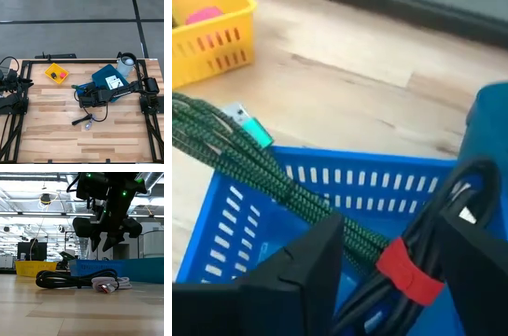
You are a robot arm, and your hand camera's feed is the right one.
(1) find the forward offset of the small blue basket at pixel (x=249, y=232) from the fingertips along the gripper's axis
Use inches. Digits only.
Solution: 2.5
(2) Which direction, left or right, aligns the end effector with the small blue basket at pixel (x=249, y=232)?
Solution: left
